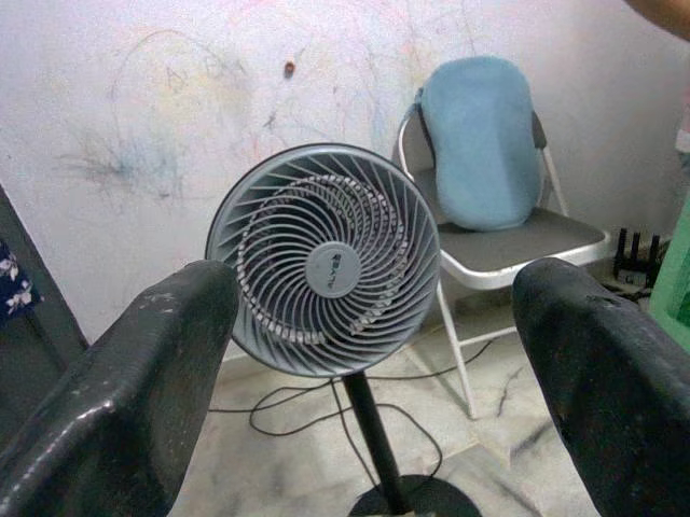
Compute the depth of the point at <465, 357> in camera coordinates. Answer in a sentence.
From the lens, the point at <465, 357> is about 122.5 cm away.
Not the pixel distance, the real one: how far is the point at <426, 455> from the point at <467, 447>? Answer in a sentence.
The distance of the point at <426, 455> from the point at <467, 447> is about 9.3 cm.
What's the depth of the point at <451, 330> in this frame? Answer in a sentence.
Looking through the camera, the point at <451, 330> is about 106.6 cm away.
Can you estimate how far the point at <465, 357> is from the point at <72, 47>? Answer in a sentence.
The estimated distance from the point at <465, 357> to the point at <72, 47> is 121.8 cm.
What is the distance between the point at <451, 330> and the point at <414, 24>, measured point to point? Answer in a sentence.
distance from the point at <451, 330> to the point at <414, 24> is roughly 76.6 cm
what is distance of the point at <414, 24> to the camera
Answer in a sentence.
Relative to the camera, the point at <414, 24> sits at a depth of 109.2 cm.
